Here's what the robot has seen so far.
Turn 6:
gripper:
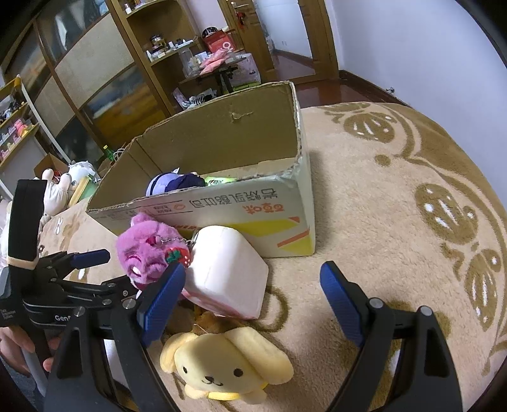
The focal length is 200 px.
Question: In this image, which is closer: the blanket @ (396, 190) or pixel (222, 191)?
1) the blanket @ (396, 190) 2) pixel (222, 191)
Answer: 2

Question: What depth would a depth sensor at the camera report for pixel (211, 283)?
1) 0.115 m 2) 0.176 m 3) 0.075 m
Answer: 1

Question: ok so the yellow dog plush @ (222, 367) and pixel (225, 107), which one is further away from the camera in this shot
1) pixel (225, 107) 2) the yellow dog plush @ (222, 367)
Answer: 1

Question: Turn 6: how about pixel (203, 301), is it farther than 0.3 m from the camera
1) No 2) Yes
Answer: 1

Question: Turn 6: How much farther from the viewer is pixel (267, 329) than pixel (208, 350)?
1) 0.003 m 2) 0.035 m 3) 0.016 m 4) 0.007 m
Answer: 2

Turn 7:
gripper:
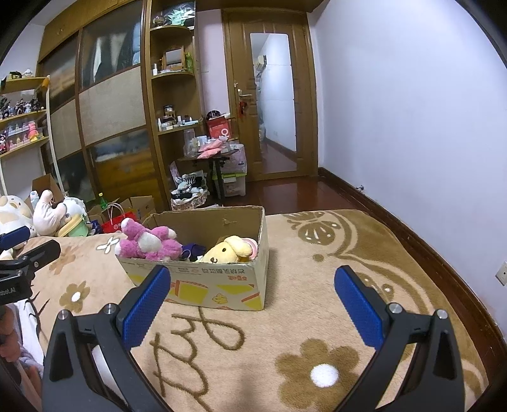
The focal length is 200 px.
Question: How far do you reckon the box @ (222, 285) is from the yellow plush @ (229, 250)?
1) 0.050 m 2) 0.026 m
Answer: 1

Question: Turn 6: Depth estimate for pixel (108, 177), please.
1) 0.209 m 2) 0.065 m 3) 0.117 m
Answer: 1

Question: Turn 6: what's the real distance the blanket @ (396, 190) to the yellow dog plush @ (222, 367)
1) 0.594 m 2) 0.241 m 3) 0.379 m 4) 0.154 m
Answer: 2

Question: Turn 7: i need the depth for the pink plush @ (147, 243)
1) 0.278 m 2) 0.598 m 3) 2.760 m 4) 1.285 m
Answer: 1

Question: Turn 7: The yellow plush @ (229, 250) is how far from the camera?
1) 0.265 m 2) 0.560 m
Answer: 1

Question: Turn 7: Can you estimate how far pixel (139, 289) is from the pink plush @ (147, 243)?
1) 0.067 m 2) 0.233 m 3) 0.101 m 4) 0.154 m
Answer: 2

